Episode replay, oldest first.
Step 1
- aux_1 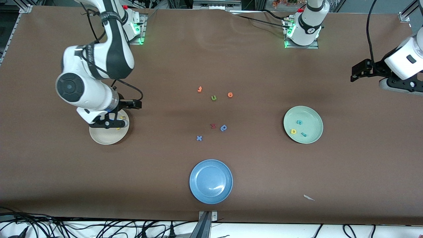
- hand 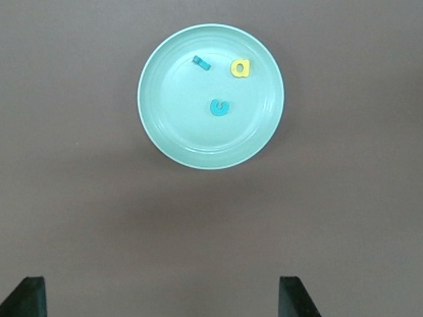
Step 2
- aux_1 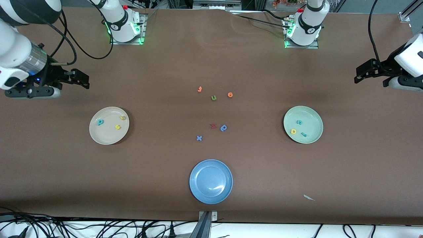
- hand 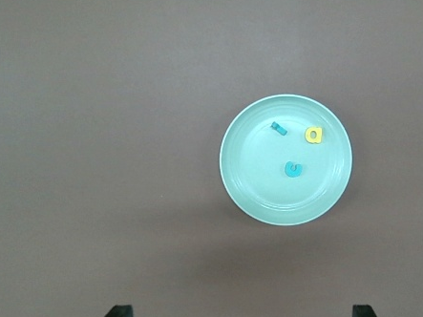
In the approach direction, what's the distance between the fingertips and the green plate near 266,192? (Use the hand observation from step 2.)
Roughly 16.2 inches.
